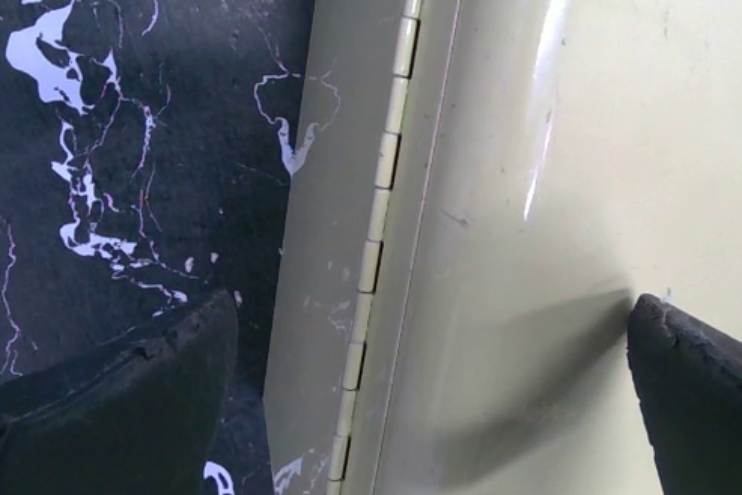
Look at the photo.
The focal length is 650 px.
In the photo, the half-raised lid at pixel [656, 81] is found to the right of the gripper.
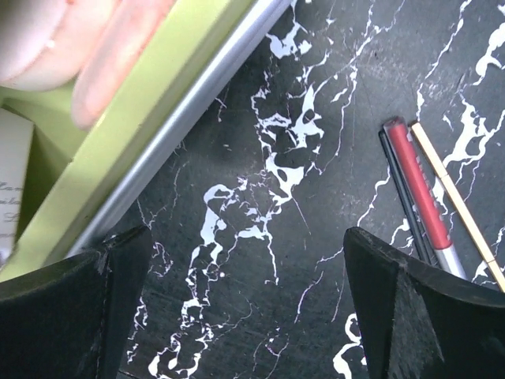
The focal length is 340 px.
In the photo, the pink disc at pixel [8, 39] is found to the left of the gripper.
